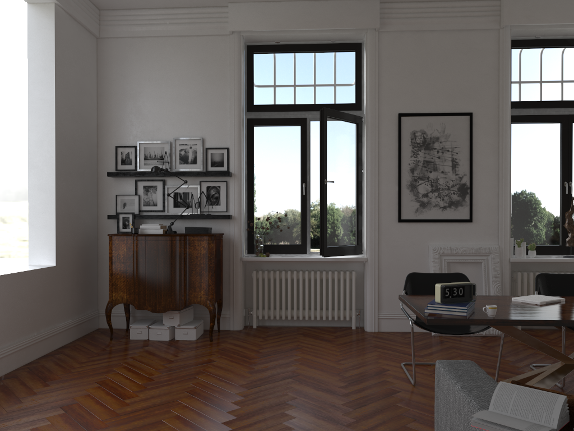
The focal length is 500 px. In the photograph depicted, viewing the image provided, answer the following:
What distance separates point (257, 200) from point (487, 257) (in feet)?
9.59

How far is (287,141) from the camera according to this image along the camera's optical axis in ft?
21.0

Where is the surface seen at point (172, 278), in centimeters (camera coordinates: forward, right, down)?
(552, -127, 57)

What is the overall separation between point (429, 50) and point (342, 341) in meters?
3.62

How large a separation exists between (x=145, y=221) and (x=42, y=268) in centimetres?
149

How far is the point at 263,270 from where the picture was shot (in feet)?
21.2

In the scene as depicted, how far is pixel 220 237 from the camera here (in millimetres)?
5918

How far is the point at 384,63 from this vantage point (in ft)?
19.9

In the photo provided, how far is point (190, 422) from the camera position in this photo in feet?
10.9

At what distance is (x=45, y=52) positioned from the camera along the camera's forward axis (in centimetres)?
525

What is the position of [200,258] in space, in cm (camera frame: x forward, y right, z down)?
(555, -96, 36)

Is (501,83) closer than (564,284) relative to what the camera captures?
No

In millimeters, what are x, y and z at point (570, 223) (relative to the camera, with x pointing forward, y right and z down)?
(6037, 3449, -40)

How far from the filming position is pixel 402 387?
13.2 feet

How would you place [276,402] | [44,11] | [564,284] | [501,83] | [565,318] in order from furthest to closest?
[501,83] > [44,11] > [564,284] > [276,402] > [565,318]

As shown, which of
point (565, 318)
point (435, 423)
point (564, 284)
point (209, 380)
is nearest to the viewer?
point (435, 423)

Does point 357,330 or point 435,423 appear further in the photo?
point 357,330

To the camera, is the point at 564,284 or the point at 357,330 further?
the point at 357,330

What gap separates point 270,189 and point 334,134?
1102mm

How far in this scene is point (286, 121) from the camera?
21.0ft

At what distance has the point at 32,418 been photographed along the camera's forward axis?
11.1 ft

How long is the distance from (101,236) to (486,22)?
5.39 metres

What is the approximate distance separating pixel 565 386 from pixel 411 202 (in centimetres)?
265
